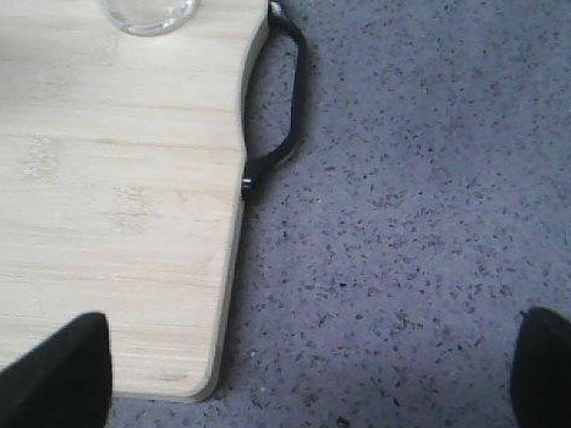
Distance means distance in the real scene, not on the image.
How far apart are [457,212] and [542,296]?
0.049 m

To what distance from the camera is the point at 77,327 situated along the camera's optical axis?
10.8cm

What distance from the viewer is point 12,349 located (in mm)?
230

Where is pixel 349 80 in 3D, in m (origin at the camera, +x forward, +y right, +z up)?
(0.295, 0.032, 0.067)

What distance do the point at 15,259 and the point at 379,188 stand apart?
6.02 inches

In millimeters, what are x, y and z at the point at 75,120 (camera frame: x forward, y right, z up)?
(271, -93, 42)

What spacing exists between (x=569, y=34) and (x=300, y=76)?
0.142 meters

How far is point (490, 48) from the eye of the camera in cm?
29.8

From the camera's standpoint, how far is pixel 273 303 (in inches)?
9.82

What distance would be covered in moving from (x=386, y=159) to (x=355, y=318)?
76 mm

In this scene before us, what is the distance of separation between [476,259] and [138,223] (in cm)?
14.2

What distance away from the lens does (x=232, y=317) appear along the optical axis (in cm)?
24.8

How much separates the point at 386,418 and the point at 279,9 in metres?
0.199

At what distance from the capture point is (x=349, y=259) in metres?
0.256

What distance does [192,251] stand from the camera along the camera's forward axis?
0.242 meters

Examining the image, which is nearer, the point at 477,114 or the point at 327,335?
the point at 327,335

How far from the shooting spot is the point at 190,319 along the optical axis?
0.231 metres

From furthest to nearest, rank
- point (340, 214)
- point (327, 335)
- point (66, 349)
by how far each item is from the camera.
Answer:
point (340, 214) > point (327, 335) > point (66, 349)

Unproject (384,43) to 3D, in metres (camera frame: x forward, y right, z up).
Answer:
(0.303, 0.051, 0.088)

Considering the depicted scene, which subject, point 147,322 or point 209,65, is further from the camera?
point 209,65

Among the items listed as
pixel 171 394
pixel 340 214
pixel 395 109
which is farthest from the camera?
pixel 395 109

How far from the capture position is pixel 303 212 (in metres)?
0.266

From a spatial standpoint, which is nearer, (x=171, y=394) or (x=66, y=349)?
(x=66, y=349)
